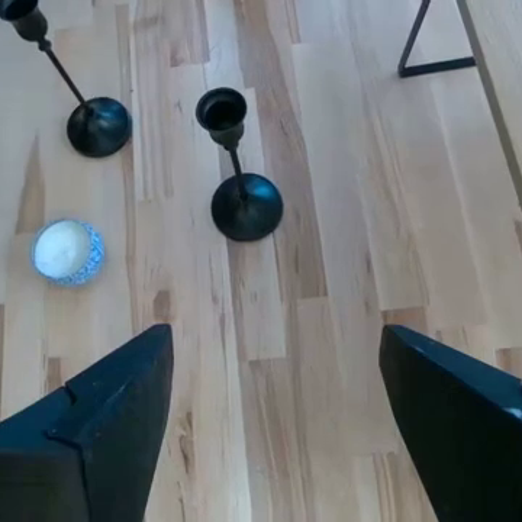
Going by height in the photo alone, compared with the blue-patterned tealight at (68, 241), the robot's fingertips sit lower.
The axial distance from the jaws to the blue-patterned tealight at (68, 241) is 320 mm.
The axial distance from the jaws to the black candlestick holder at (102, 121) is 402 mm.
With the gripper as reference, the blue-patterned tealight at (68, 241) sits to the left.
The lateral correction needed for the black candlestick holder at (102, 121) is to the left.
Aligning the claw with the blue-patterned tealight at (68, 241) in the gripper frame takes 172 mm to the left and 78 mm down.
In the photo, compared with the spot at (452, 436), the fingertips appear higher.
